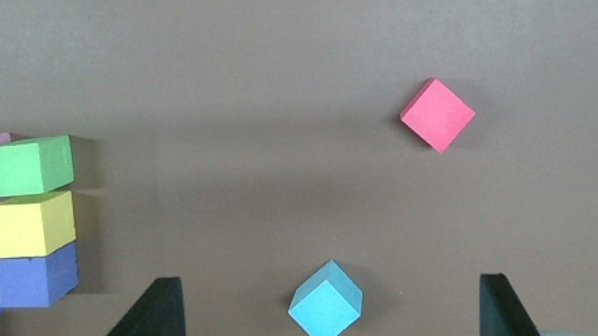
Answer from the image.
Operator: If I want the fingers aimed exactly at the light blue block at (x=327, y=301), how do I shift them without going forward? Answer in m. Answer in a sentence.
Robot: Move 0.030 m left and 0.218 m down to align with the light blue block at (x=327, y=301).
Operator: What's the camera depth reading for the light blue block at (x=327, y=301)? Answer in m. Tell me briefly.
Robot: Estimated at 0.572 m.
